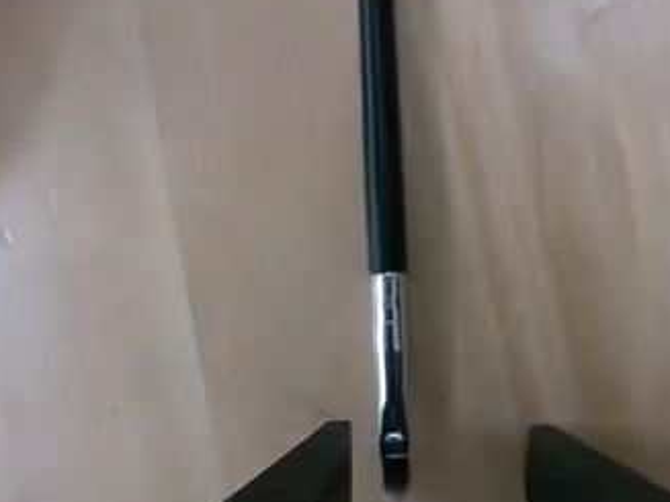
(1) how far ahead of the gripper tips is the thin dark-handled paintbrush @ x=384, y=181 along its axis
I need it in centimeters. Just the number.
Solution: 0.9
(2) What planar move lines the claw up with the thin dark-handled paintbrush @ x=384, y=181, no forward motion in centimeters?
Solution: left 1.1 / up 4.5
